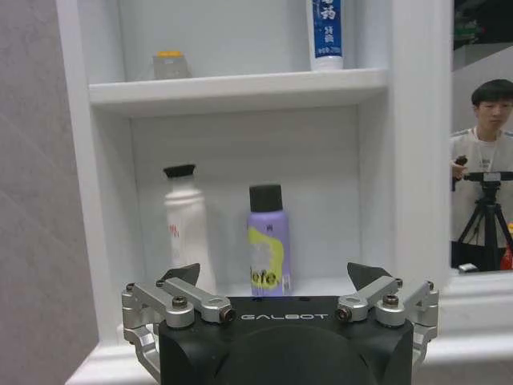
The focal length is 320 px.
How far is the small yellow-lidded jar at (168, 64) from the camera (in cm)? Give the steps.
Actual size ≈ 3.6 cm
Opposite edges: (153, 66), (186, 63)
Size in the image = √((186 - 153)² + (66 - 63)²) = 33 px
Distance from the camera = focal length × actual size / size in the image = 320 × 3.6 / 33 = 34.9 cm
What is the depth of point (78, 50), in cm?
27.3
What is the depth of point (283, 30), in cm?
36.7
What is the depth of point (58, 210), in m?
0.367
